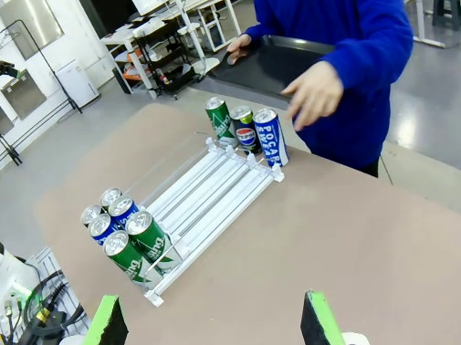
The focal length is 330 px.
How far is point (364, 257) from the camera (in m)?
0.52
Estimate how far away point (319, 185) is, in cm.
66.0
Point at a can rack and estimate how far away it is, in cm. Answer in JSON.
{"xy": [216, 183], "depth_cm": 76.0}
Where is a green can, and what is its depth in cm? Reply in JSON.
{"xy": [145, 233], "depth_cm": 54.1}
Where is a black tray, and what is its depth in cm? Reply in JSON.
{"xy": [273, 64], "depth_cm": 83.4}
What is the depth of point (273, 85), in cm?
75.9
